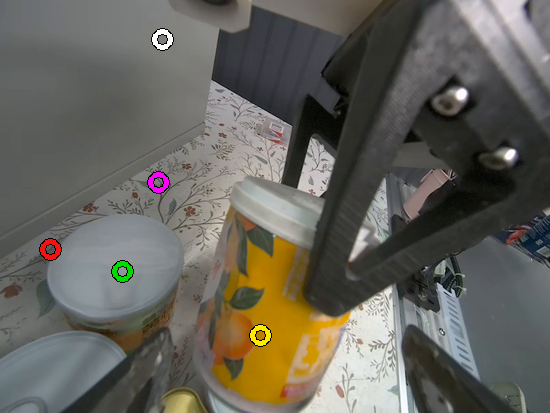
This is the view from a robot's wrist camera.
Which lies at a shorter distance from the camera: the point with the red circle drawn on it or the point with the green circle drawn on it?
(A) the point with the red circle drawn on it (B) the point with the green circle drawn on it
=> (B)
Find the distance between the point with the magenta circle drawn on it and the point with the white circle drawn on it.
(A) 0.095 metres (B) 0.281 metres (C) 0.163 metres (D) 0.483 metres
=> (C)
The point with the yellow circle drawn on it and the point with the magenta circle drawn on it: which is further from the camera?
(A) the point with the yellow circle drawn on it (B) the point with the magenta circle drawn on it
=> (B)
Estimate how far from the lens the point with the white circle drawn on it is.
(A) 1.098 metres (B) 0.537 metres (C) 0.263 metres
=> (C)
